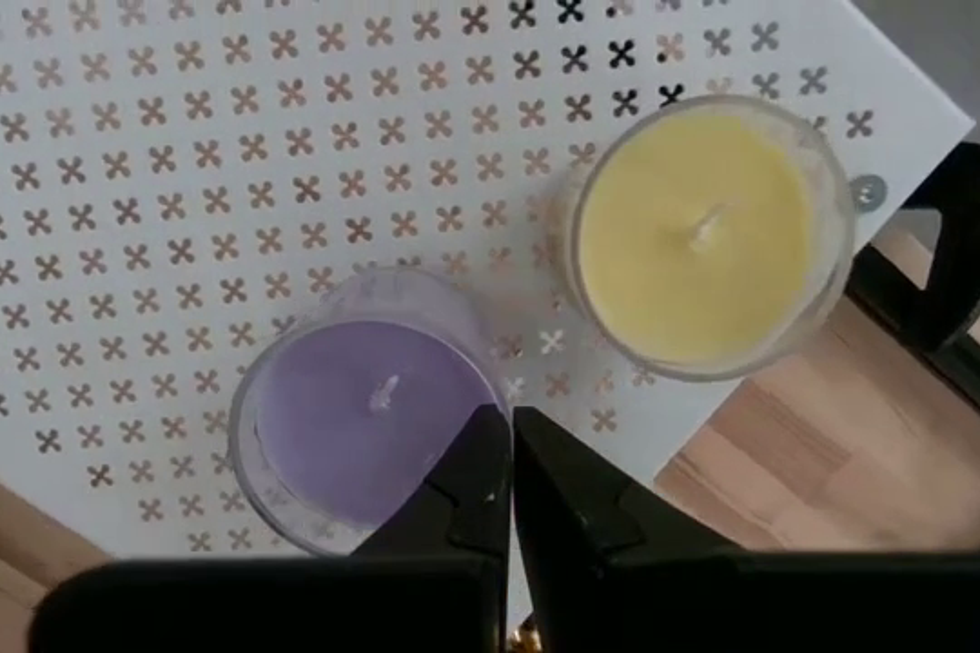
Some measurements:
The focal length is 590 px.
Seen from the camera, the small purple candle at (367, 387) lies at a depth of 103 mm.
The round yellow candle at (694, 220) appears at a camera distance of 104 mm.
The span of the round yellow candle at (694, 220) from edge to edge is 43 mm.
